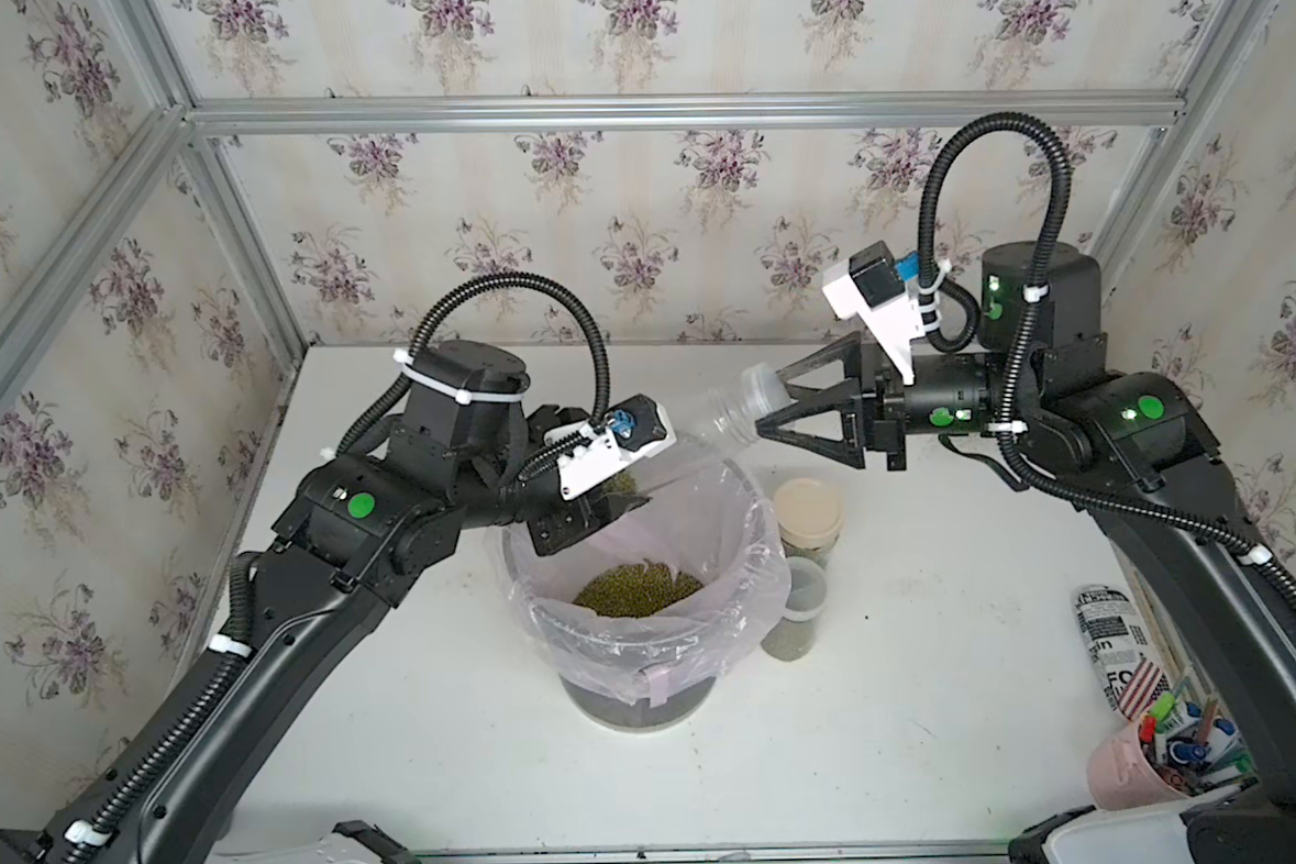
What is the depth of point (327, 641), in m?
0.51
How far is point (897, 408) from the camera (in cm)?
52.9
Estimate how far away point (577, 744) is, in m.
0.87
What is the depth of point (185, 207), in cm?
99.5
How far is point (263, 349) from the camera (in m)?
1.18
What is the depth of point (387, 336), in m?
1.25
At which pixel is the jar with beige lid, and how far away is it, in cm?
(810, 523), 85.6 cm
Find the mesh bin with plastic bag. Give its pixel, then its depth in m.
(640, 616), 0.661 m
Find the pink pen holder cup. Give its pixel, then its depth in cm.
(1121, 773), 76.3 cm
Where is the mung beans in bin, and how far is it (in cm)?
(632, 590), 93.3 cm
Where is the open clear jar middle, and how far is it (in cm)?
(790, 640), 90.3 cm
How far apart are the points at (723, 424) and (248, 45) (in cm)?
74.9
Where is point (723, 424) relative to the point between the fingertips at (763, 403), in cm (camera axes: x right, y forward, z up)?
-3.1, -1.5, -1.6
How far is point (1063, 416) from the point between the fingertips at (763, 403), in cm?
20.7
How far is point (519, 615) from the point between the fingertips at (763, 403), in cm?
26.9
